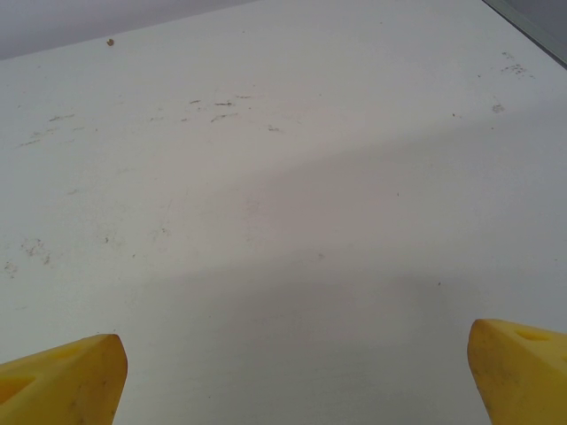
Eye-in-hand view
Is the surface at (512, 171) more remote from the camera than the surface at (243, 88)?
No

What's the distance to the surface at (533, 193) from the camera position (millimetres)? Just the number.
175

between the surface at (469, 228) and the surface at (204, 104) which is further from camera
surface at (204, 104)

